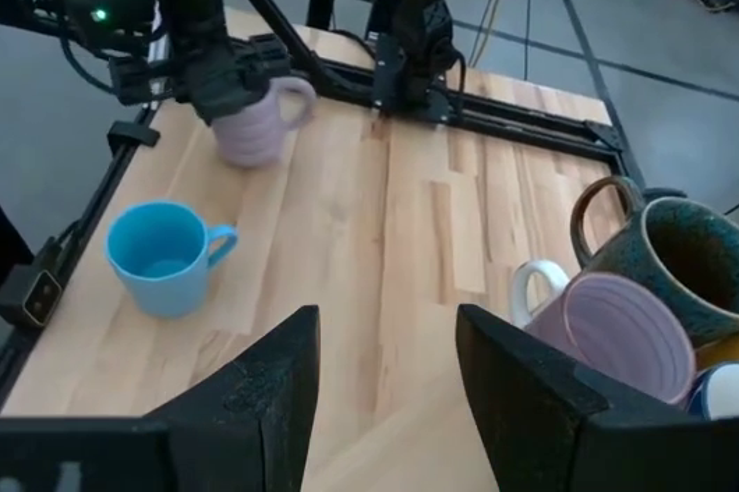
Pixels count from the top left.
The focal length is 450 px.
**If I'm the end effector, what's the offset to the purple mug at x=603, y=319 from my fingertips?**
Right: 6.5 in / down: 4.1 in / forward: 7.1 in.

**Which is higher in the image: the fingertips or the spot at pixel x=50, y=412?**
The fingertips.

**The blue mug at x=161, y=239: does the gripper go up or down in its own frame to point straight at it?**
Down.

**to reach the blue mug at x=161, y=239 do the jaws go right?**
No.

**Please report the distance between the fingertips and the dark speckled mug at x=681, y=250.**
13.8 in.

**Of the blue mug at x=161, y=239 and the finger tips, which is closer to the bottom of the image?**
The finger tips.

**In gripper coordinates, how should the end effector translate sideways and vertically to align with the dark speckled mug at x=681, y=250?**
Right: 9.9 in / down: 2.9 in.

